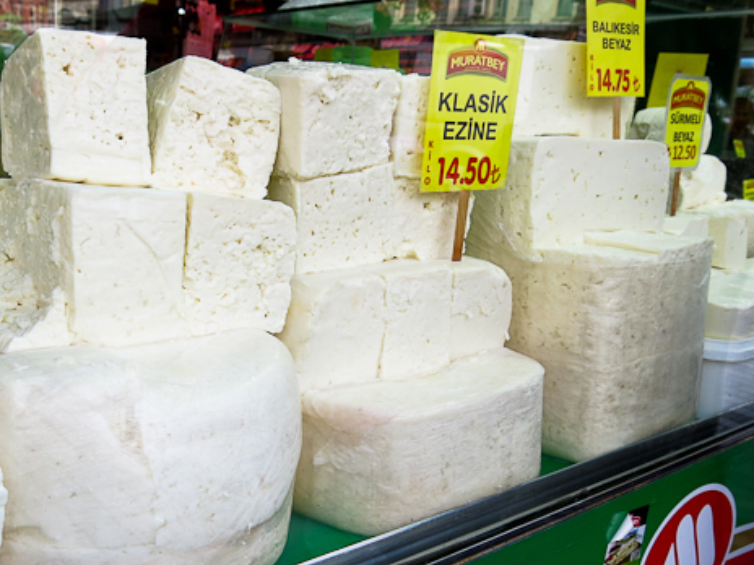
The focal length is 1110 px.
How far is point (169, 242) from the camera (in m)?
0.85
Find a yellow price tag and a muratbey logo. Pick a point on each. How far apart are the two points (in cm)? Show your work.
Yellow price tag: at (470, 111), depth ≈ 100.7 cm
Muratbey logo: at (478, 62), depth ≈ 99.9 cm
Offset across the image ≈ 4.3 cm
Depth offset = 100.7 − 99.9 = 0.8 cm
Total distance = √(offset across the image² + depth offset²) = √(4.3² + 0.8²) = 4.4 cm
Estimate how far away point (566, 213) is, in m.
1.13
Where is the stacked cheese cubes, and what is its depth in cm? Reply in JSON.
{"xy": [390, 315], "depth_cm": 98.2}
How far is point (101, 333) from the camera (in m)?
0.83
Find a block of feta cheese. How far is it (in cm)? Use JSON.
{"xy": [75, 268], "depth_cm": 81.0}
